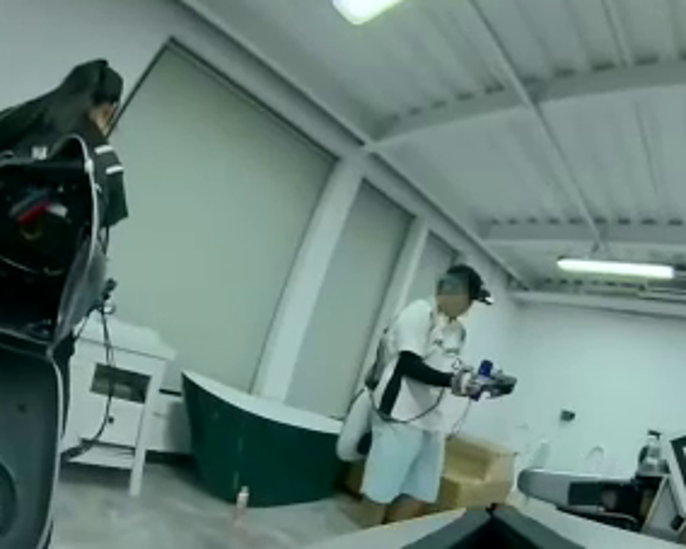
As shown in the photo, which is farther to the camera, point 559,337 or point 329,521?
point 559,337

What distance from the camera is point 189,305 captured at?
2615mm

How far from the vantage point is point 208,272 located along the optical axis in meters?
2.695

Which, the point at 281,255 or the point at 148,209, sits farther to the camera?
the point at 281,255

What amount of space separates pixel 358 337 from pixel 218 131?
2030 mm

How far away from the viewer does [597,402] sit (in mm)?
3386

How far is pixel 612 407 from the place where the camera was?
323.3 centimetres

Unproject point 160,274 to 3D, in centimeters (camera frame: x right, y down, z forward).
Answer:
(-120.5, -1.9, 250.8)

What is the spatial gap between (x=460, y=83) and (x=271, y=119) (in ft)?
4.684

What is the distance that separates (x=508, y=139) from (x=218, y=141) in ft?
6.849

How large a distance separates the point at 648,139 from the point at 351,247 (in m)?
2.511

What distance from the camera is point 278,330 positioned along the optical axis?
286.4cm

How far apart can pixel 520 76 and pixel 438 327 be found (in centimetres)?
162.7

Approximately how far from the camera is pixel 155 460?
228.1cm

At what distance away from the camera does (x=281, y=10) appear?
7.519 feet

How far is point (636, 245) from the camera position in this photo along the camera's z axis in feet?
8.412

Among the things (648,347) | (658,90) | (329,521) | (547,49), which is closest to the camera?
(658,90)

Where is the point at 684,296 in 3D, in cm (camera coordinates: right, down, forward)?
(345.8, 11.8, 268.3)

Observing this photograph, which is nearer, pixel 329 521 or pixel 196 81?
pixel 329 521

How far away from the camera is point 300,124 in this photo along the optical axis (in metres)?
2.952

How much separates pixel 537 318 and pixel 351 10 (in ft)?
13.745

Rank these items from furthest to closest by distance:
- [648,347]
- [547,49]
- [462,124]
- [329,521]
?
[648,347], [462,124], [329,521], [547,49]

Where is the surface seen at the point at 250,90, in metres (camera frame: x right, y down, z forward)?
(-0.727, -1.326, 2.725)
